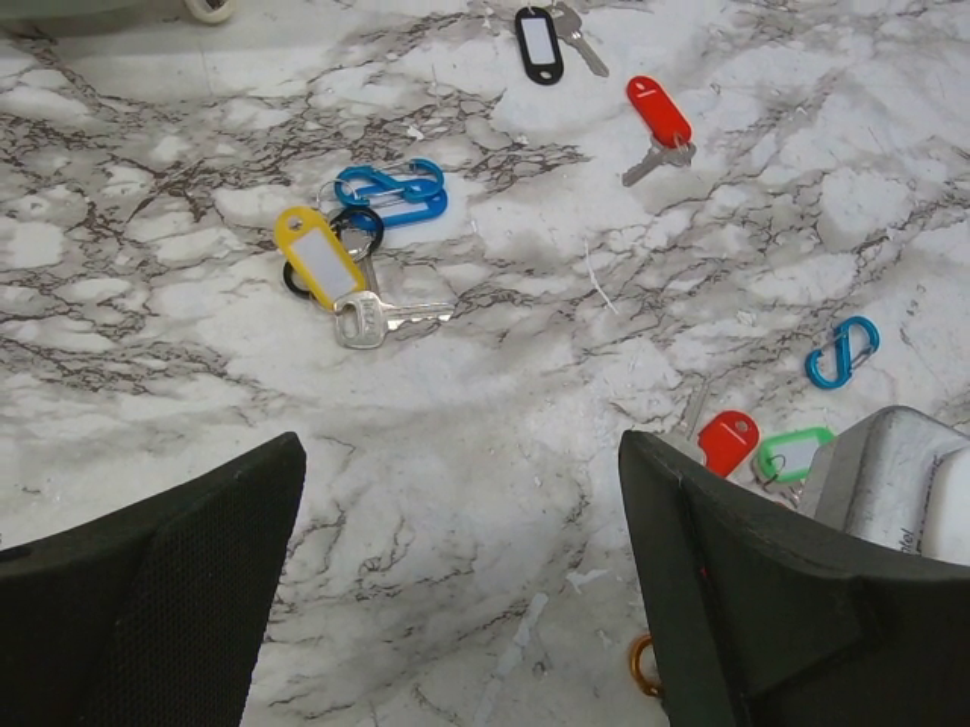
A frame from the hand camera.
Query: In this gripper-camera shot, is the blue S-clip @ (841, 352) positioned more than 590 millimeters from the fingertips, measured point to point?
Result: No.
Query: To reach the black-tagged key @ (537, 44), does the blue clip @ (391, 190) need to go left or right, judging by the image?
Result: Right.
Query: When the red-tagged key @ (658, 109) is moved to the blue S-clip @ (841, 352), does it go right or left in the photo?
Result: Right.
